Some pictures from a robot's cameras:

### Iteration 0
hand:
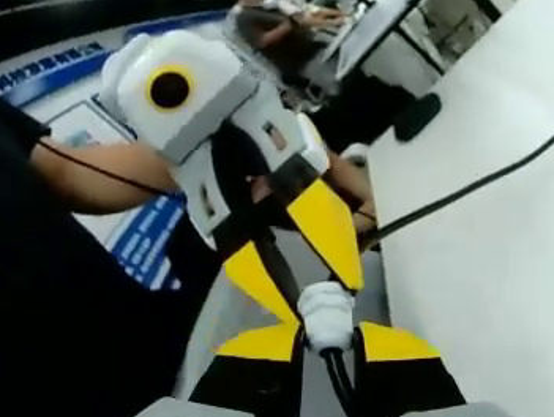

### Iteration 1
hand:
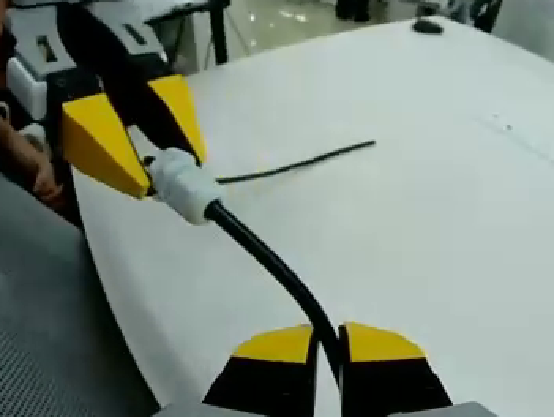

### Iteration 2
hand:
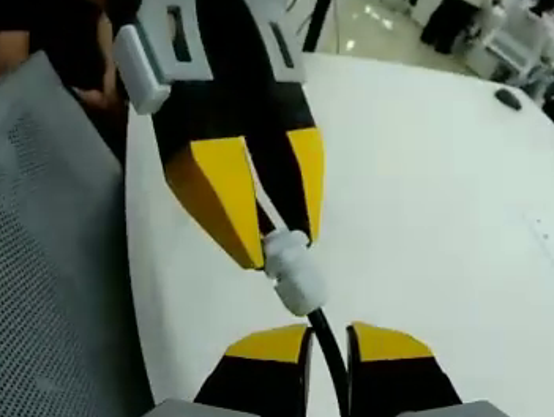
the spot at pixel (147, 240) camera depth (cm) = 30.1
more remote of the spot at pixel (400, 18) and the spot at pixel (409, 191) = spot at pixel (400, 18)
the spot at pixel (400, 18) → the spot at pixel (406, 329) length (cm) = 435.3
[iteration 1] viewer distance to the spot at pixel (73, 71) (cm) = 11.9
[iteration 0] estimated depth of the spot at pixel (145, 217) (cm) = 157.0
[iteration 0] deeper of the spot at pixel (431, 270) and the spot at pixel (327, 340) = spot at pixel (431, 270)
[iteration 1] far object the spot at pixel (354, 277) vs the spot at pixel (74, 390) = spot at pixel (354, 277)
